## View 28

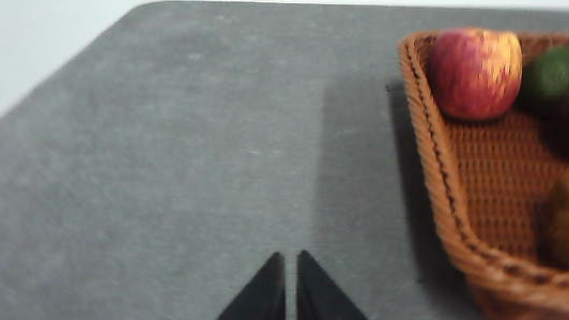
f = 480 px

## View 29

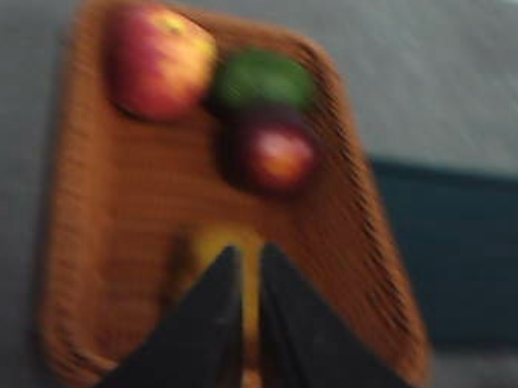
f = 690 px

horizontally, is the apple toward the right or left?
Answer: Left
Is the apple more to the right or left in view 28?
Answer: Right
